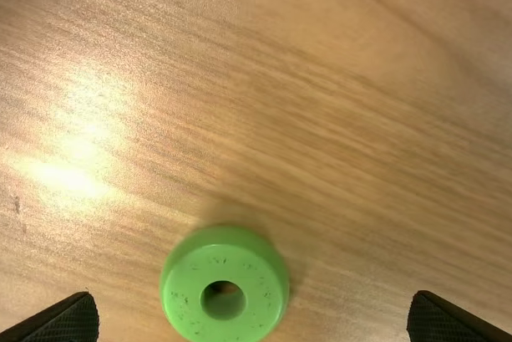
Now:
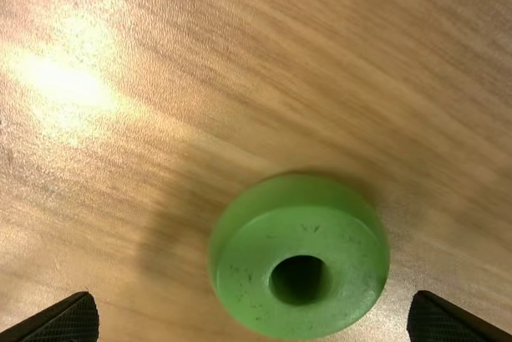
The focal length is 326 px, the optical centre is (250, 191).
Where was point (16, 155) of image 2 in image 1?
[28, 227]
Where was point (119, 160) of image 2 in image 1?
[97, 226]
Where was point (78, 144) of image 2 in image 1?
[69, 216]
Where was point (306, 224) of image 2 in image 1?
[217, 258]
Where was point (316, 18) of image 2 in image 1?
[214, 126]
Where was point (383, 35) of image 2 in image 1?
[259, 132]
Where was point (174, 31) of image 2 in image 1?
[128, 141]
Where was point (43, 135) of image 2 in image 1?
[46, 212]
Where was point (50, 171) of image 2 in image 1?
[51, 237]
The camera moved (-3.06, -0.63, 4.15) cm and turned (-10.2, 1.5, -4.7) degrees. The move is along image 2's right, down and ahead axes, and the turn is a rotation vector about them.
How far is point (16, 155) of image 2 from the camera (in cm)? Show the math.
Match in image 1: (28, 227)
Lens distortion: small
Without the rotation = (28, 227) rotated by (10.2, -1.5, 4.7) degrees = (15, 150)
Disparity in y = 150 - 155 = -5 px, too small to triangulate
Estimated depth ≈ 9.6 cm
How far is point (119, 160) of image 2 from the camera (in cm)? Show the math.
Match in image 1: (97, 226)
Lens distortion: small
Without the rotation = (97, 226) rotated by (10.2, -1.5, 4.7) degrees = (86, 155)
Disparity in x = 86 - 119 = -33 px
Pixels from centre = 86 - 250 = -164 px
Depth = (focal length × move right - pixels from centre × move ahead) / disparity = (326 × (-3.06) - (-164) × 4.15) / (-33) = (-997.56 - (-680.6)) / (-33) = -316.96 / (-33) = 9.6 cm
